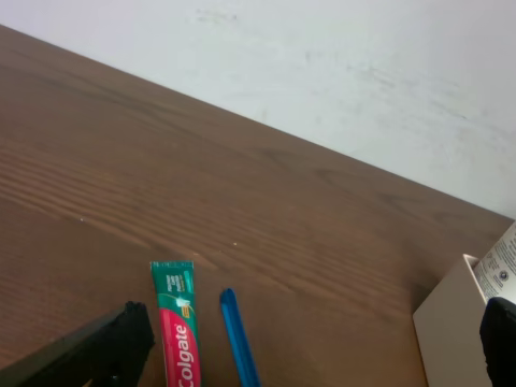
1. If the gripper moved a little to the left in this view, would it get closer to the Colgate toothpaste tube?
yes
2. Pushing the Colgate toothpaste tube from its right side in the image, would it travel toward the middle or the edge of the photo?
the edge
